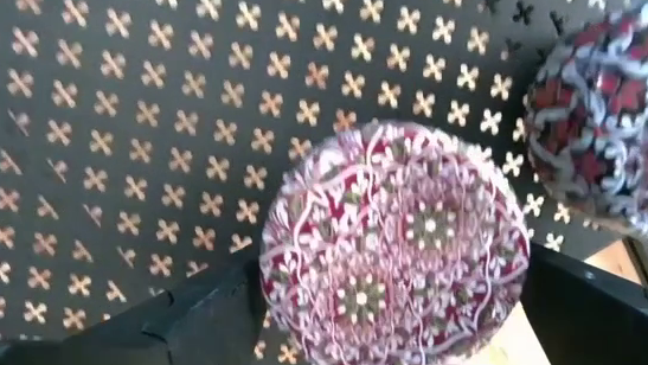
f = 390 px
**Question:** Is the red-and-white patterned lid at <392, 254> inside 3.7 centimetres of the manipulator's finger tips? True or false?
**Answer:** True.

